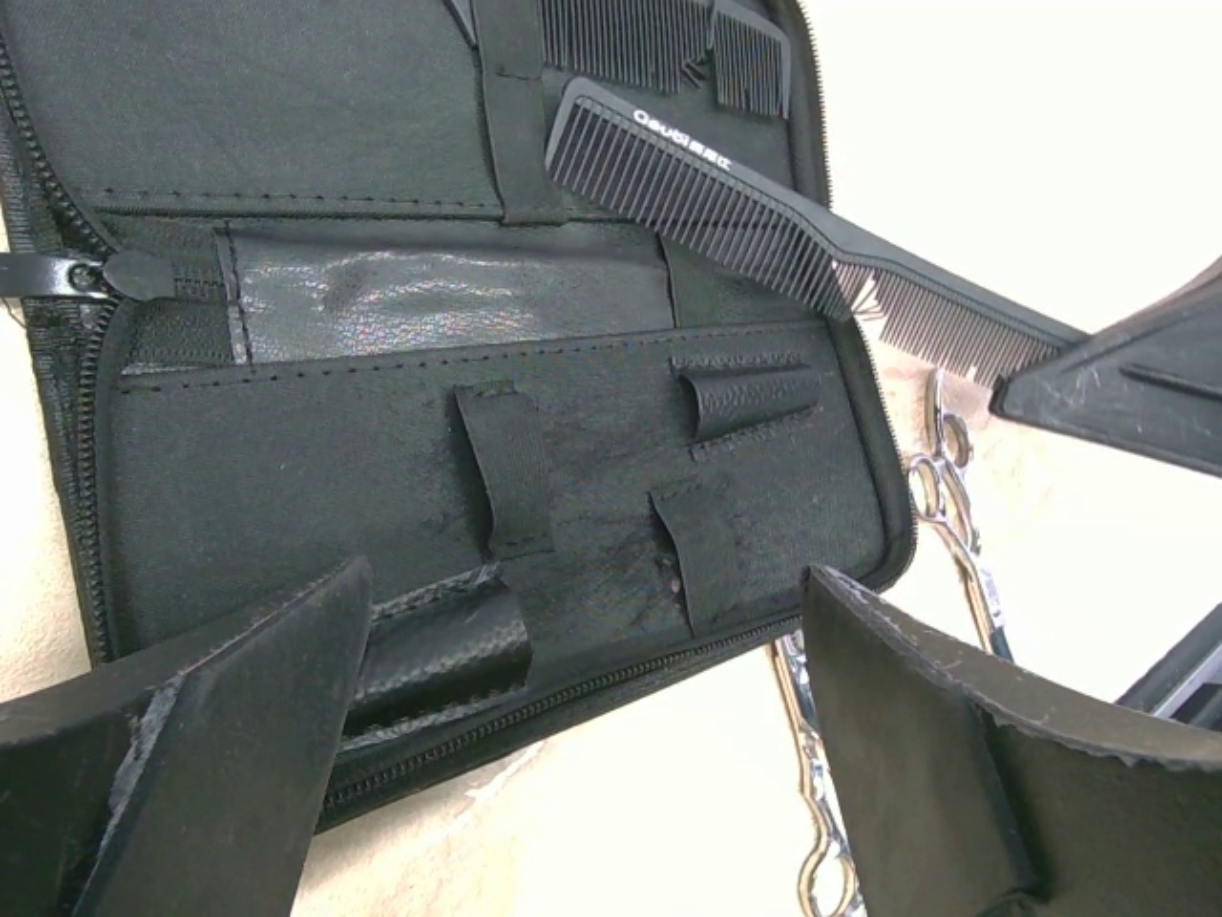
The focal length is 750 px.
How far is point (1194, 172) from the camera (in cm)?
51.3
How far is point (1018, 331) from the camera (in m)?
0.228
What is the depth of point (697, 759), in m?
0.208
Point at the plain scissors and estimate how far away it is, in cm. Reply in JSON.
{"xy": [936, 472], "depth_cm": 29.1}
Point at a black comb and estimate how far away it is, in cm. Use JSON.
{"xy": [613, 153], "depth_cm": 20.1}
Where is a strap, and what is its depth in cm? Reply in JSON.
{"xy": [499, 415], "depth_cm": 17.2}
